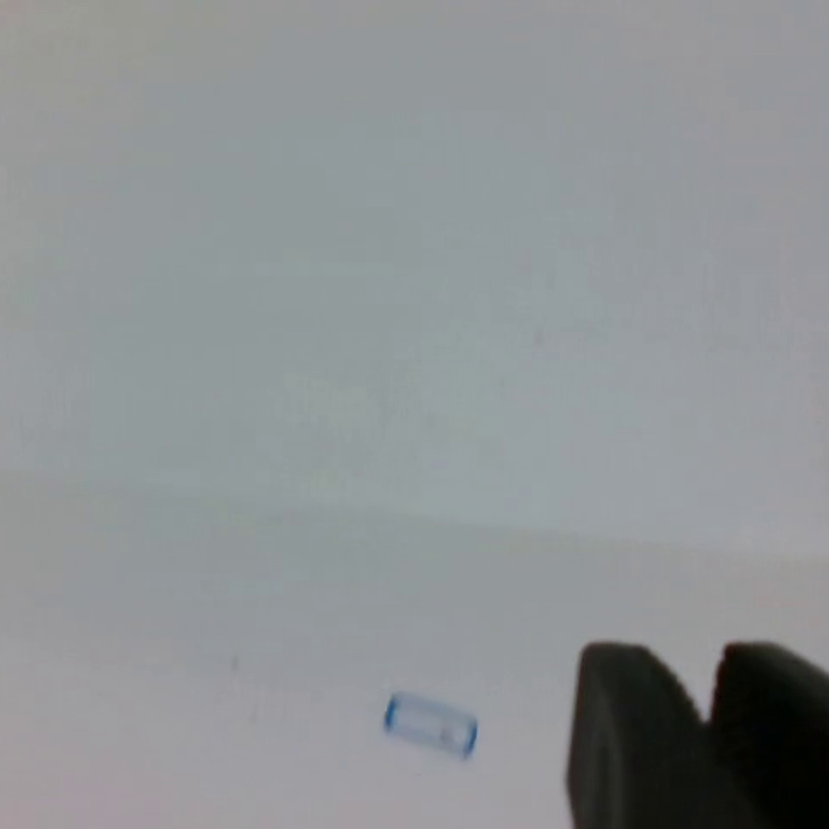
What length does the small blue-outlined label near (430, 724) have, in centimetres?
I'd say 3.7 cm.
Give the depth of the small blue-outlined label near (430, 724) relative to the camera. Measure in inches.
16.8 in, roughly.
